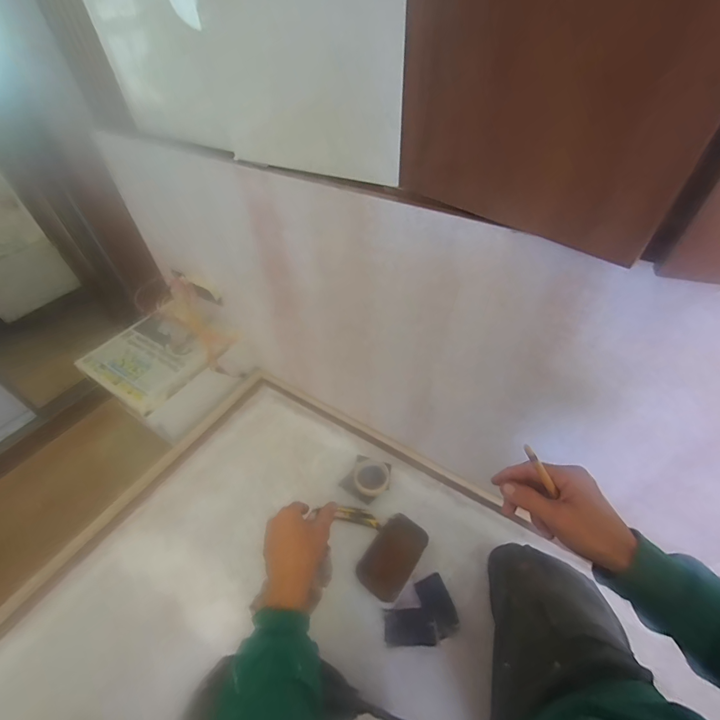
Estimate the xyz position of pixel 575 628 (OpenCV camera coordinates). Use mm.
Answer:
(331, 412, 550)

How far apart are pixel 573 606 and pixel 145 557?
896 millimetres

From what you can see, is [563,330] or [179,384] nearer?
[563,330]

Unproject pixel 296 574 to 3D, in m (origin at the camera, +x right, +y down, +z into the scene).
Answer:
(-0.070, 0.238, 0.397)

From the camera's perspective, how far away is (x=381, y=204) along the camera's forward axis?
1.816 ft

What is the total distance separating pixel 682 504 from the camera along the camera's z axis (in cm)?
59.8

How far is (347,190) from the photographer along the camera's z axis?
0.575 m

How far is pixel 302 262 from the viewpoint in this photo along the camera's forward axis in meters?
0.745

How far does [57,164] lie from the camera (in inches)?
45.87

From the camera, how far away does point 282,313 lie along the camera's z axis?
2.917 ft

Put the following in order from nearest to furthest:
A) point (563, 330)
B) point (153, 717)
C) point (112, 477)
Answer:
point (563, 330) < point (153, 717) < point (112, 477)

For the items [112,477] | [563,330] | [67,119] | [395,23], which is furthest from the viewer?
[112,477]

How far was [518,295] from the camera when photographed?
529mm

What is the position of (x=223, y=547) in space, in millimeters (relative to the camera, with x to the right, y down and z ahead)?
(-330, 454, 869)

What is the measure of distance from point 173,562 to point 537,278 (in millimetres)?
971

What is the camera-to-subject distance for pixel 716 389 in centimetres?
46.1

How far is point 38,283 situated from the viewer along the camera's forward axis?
5.386ft

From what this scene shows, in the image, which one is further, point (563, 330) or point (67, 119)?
point (67, 119)

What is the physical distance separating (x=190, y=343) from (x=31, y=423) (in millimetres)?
891

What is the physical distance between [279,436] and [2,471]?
1.084m

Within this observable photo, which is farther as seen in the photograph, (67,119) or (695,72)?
(67,119)

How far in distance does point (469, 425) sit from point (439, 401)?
78mm

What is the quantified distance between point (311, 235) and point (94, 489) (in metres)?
1.440
